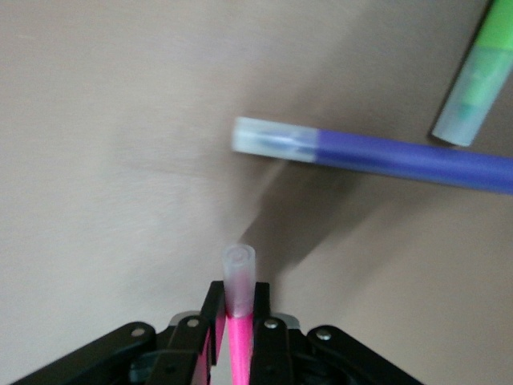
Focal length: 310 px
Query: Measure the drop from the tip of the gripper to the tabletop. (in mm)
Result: 26 millimeters
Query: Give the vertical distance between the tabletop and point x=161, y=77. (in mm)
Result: 0 millimeters
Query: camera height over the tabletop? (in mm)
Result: 141 millimeters
